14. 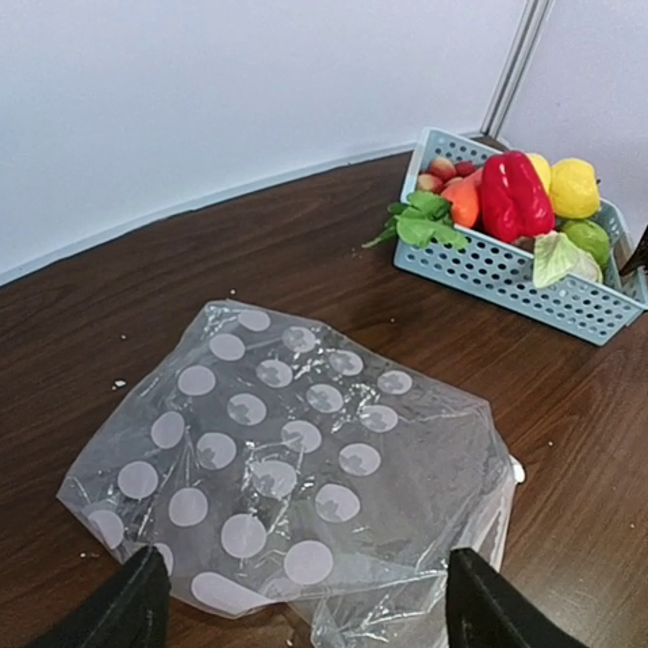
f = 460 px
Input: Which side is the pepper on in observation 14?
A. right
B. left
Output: A
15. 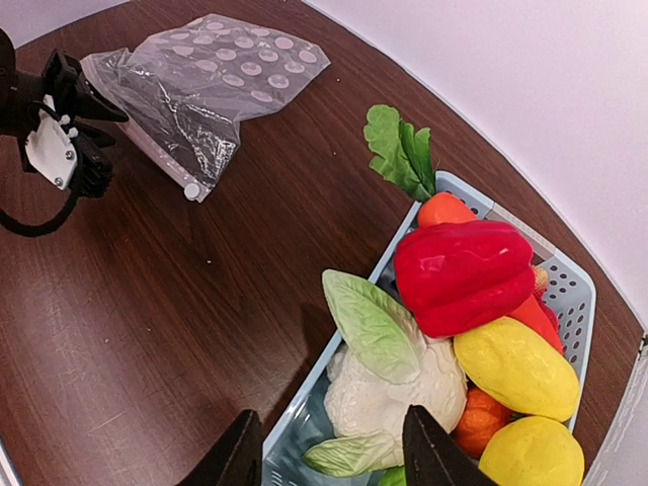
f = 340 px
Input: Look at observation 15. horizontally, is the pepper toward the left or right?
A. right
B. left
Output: A
